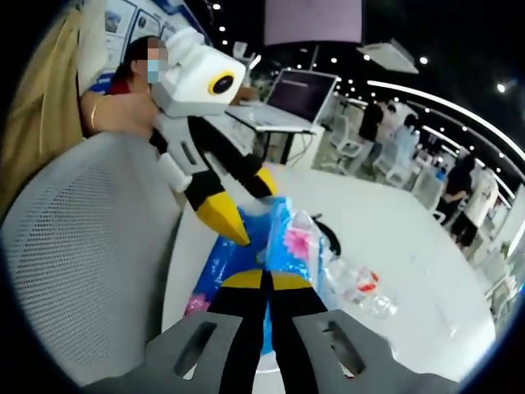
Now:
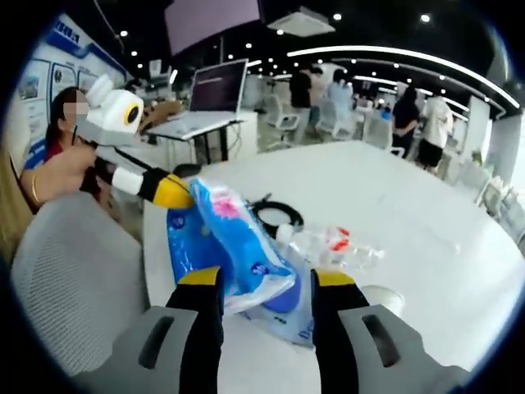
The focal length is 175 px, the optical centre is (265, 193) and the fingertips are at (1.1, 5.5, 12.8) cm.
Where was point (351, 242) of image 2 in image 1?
[377, 289]
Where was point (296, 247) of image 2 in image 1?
[328, 274]
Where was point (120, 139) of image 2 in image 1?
[199, 110]
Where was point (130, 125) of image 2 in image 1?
[217, 95]
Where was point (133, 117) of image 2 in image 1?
[223, 88]
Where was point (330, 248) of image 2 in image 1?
[358, 287]
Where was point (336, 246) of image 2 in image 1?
[363, 288]
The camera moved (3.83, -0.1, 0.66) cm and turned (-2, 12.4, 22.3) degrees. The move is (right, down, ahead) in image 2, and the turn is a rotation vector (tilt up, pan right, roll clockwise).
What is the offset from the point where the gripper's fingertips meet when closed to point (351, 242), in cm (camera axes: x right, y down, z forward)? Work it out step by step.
Same point in image 1: (377, 289)
Lens distortion: too large to triangulate
Estimated depth ≈ 22.5 cm
Right of the camera ≈ 12.4 cm
Down from the camera ≈ 7.1 cm
From the fingertips = (right, down, depth) - fingertips = (12.4, 7.1, 22.5) - (1.1, 5.5, 12.8) = (11.3, 1.6, 9.7) cm
Would the fingertips close on that exact spot? no
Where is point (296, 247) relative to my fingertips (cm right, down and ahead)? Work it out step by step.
Same point in image 1: (328, 274)
Lens distortion: too large to triangulate
Estimated depth ≈ 26.4 cm
Right of the camera ≈ 4.8 cm
Down from the camera ≈ 8.5 cm
From the fingertips = (right, down, depth) - fingertips = (4.8, 8.5, 26.4) - (1.1, 5.5, 12.8) = (3.7, 3.0, 13.6) cm
Would the fingertips close on that exact spot? no
